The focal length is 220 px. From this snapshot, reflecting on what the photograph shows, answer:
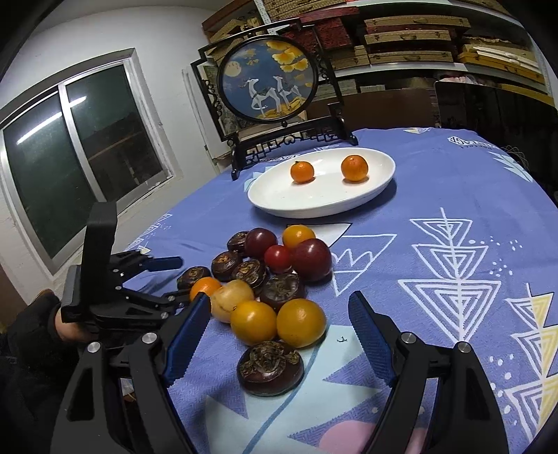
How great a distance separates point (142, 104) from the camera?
1066mm

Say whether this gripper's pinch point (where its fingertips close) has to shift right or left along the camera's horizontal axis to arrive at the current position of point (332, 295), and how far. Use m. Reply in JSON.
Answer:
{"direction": "right", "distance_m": 0.045}

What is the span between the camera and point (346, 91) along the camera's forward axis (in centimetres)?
108.2

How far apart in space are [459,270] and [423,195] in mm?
152

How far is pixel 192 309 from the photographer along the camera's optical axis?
95 mm

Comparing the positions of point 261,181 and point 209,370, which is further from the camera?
point 261,181

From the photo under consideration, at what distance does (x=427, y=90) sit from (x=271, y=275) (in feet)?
4.316

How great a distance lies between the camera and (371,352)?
81 mm

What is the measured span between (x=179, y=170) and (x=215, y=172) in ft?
1.055

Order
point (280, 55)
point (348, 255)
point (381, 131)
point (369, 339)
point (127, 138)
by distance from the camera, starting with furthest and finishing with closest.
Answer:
point (127, 138), point (381, 131), point (280, 55), point (348, 255), point (369, 339)

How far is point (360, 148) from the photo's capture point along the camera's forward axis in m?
0.392

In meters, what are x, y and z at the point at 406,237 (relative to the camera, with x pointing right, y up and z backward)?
(0.139, 0.000, -0.209)

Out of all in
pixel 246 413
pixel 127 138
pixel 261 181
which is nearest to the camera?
pixel 246 413

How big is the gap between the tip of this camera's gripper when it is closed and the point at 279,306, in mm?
46

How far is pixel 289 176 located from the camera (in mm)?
436

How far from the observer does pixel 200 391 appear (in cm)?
12.9

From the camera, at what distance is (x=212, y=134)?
1.516m

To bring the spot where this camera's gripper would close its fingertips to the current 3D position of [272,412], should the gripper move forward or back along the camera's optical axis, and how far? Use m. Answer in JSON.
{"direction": "back", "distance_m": 0.025}

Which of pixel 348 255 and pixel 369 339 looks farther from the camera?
pixel 348 255

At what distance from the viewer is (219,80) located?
1.686ft

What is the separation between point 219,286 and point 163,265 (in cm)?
11.4

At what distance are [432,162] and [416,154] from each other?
64 mm

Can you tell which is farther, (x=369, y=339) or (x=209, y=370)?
(x=209, y=370)

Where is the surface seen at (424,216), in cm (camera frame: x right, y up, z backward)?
(18.0, 2.7, -22.4)

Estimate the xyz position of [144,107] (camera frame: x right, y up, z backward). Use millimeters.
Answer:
(-966, 922, -1080)

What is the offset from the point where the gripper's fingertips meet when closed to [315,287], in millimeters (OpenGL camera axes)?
(32, -10, -68)

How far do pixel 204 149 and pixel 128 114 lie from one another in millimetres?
689
